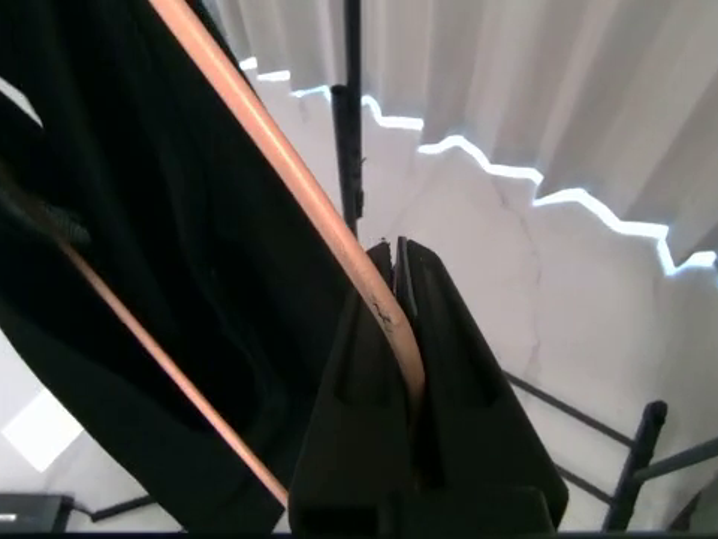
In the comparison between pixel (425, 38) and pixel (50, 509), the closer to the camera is pixel (50, 509).
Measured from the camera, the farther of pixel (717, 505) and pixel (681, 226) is pixel (681, 226).
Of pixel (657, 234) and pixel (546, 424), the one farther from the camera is pixel (657, 234).
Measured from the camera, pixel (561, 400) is 117.5 cm away.
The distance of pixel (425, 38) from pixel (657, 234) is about 88.0 cm.
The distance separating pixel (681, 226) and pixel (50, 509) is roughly 172.3 cm.
